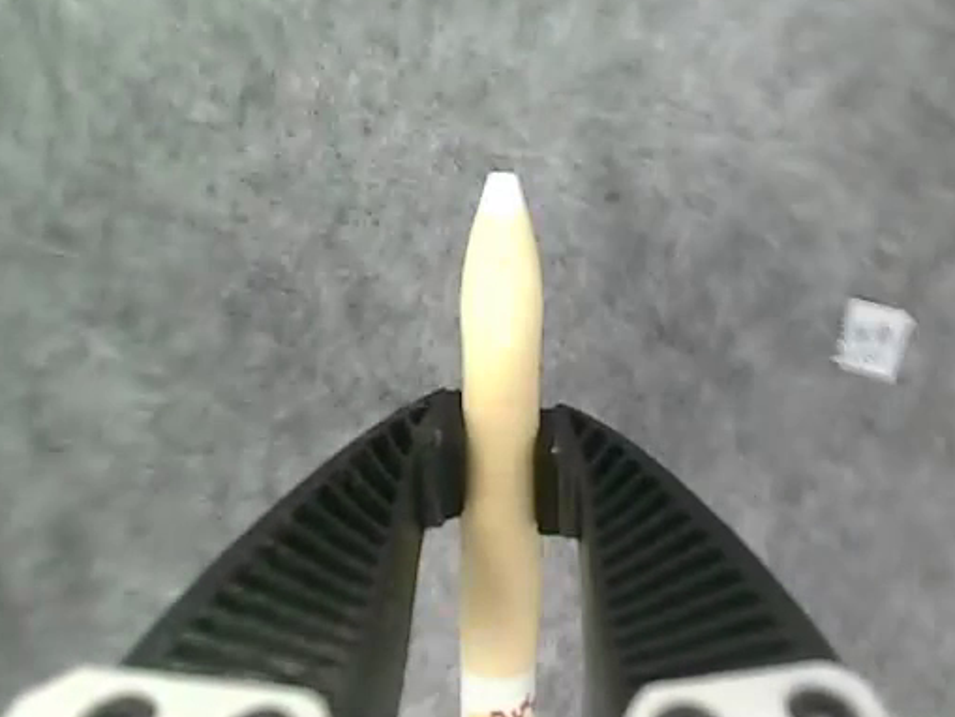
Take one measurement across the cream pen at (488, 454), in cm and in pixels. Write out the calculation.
Real span ≈ 1.1 cm
Endpoints: (464, 454), (535, 454)
Span in the image = 535 - 464 = 71 px
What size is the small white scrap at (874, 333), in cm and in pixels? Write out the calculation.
Real span ≈ 1.4 cm
Endpoints: (863, 375), (883, 304)
Span in the image = √((883 - 863)² + (375 - 304)²) = 74 px
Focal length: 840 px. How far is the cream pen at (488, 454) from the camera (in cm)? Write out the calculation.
Distance from the camera = focal length · real span / span in the image = 840 · 1.1 / 71 = 13.0 cm
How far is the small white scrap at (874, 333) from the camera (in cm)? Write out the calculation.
Distance from the camera = focal length · real span / span in the image = 840 · 1.4 / 74 = 15.9 cm
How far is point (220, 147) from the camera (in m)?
0.145
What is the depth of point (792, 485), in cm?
17.0
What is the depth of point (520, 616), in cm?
13.3
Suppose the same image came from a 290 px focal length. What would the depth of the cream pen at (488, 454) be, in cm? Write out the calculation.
Distance from the camera = focal length · real span / span in the image = 290 · 1.1 / 71 = 4.5 cm
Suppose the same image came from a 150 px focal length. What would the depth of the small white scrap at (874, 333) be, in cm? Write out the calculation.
Distance from the camera = focal length · real span / span in the image = 150 · 1.4 / 74 = 2.8 cm
